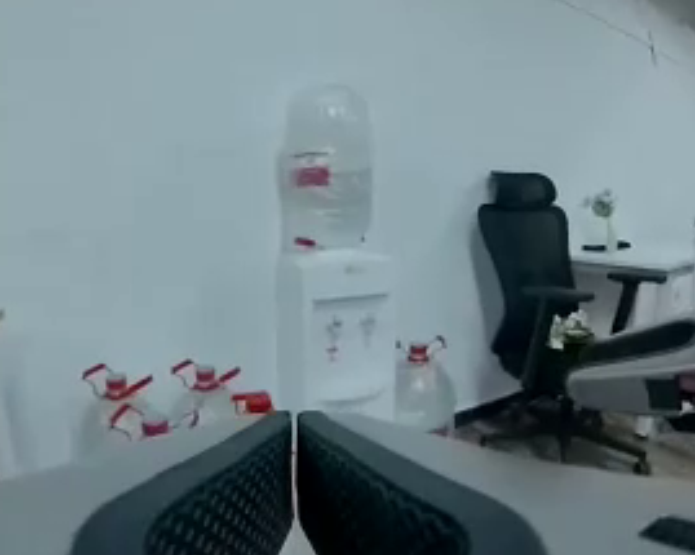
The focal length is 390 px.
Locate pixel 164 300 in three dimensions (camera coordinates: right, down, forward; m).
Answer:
(-0.571, 0.084, 1.141)

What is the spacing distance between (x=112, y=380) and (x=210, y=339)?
13.56 inches

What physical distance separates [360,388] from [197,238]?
677 mm

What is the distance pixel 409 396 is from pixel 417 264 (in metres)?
0.50

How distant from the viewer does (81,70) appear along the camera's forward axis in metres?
0.91

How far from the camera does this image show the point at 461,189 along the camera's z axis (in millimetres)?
1567

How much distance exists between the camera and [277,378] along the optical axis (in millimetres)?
1339

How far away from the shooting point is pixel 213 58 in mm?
1083

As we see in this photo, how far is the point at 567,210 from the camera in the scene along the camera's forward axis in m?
1.89

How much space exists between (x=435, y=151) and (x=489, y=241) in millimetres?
413

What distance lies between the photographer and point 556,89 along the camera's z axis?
178.1 centimetres

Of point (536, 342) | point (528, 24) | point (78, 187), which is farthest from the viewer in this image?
point (528, 24)

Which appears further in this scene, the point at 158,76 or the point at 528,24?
the point at 528,24

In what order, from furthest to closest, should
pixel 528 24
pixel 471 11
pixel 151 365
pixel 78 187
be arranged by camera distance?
pixel 528 24, pixel 471 11, pixel 151 365, pixel 78 187

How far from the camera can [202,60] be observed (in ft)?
3.52

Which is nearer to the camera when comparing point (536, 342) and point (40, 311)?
point (40, 311)

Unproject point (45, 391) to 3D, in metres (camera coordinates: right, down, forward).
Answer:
(-0.944, 0.397, 1.018)

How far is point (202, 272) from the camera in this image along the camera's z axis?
1.18 metres

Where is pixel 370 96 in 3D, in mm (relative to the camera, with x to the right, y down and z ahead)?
(98, -661, 1340)

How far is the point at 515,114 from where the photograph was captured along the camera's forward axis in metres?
1.66

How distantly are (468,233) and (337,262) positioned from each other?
766 millimetres

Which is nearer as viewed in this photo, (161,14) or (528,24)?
(161,14)

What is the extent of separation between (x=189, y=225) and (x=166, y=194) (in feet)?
0.40
